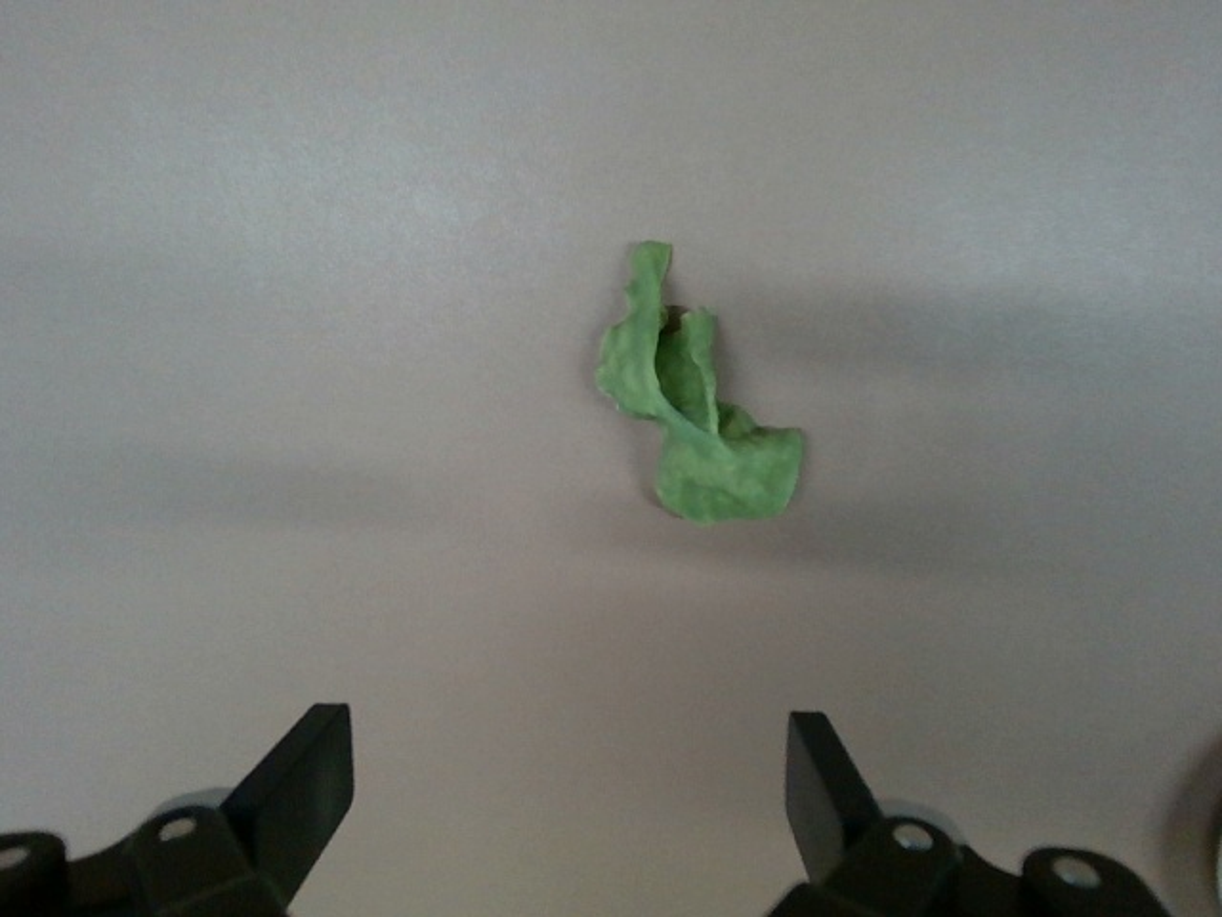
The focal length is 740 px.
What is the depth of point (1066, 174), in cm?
31.2
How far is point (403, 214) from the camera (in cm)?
32.4
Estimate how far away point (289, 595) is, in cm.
37.5
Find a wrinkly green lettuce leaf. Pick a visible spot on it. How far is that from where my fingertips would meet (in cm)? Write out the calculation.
Where the fingertips would meet: pixel (570, 746), depth ≈ 16.4 cm
Wrinkly green lettuce leaf: pixel (728, 467), depth ≈ 31.0 cm
Ahead = object depth - fingertip depth = 31.0 - 16.4 = 14.6 cm
Right of the fingertips ≈ 5.7 cm
Down from the fingertips ≈ -6.2 cm
Distance = √(ahead² + right² + down²) = √(14.6² + 5.7² + (-6.2)²) = 16.9 cm
